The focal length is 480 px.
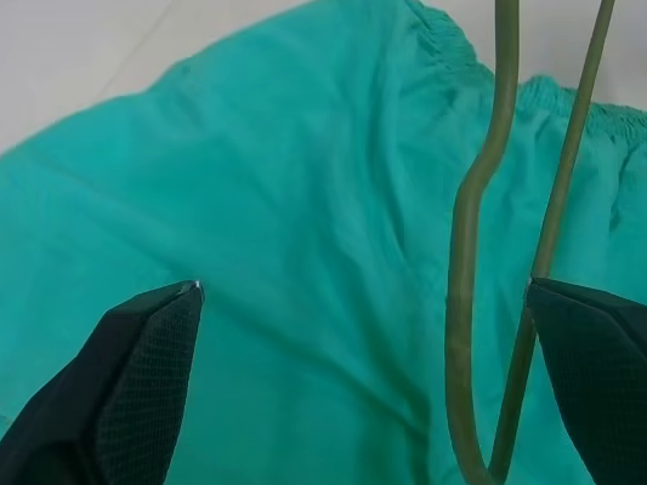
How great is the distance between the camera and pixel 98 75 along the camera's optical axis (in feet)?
0.926

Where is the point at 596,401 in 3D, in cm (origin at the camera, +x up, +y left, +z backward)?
(-2.6, -4.5, -7.7)

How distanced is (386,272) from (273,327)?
5.1 cm

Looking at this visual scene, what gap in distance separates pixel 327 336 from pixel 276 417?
35mm

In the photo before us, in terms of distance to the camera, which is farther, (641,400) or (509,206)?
(509,206)

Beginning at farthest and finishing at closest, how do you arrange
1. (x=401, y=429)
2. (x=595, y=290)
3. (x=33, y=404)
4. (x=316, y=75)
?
(x=316, y=75) > (x=401, y=429) > (x=595, y=290) > (x=33, y=404)

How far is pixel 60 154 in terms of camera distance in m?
0.218

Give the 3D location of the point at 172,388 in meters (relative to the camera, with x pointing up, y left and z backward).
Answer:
(-0.026, 0.027, -0.086)

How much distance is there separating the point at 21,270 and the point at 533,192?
0.731ft

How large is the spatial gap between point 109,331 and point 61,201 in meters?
0.151

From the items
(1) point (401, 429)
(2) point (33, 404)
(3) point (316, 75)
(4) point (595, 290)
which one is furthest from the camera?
(3) point (316, 75)

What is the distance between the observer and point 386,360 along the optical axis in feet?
0.583

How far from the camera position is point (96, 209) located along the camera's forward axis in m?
0.202

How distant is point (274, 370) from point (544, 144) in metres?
0.171

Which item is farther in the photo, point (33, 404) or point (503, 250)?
point (503, 250)

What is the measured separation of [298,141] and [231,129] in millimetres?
33

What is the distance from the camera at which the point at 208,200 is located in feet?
0.712

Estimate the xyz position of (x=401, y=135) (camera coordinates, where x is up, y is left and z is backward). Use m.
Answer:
(0.053, -0.038, -0.238)

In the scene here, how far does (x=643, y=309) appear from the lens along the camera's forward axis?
75 millimetres

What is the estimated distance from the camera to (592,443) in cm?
7.9

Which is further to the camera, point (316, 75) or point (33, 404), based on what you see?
point (316, 75)

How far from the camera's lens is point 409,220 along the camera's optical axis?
21.1 cm

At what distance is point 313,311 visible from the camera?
0.189 meters
